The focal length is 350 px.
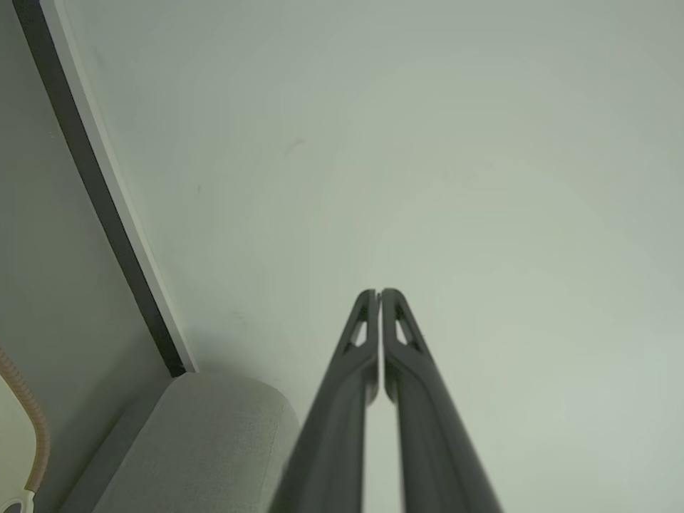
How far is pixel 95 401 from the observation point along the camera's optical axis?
63.6 cm

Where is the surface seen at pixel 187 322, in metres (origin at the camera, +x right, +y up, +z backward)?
(-0.336, -0.145, -0.782)

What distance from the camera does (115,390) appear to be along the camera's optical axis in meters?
0.69

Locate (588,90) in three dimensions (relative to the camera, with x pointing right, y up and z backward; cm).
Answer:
(36.4, 24.7, -49.0)

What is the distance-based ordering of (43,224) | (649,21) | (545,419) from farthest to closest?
(545,419) > (43,224) > (649,21)

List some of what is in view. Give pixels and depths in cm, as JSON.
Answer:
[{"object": "wall", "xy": [380, 228], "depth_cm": 63.1}]

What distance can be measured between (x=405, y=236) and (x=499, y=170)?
19.1 cm

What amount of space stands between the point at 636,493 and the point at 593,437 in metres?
0.38

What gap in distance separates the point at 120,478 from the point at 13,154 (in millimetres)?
500

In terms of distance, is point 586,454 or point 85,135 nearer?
point 85,135

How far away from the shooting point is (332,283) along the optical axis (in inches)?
27.52

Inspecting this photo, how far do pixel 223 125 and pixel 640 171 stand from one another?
0.68 metres

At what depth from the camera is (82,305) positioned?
620 millimetres

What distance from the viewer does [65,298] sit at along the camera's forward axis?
1.923 ft

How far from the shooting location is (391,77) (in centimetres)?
51.3

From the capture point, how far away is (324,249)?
663 millimetres

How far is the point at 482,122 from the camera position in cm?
52.8

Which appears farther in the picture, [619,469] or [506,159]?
[619,469]
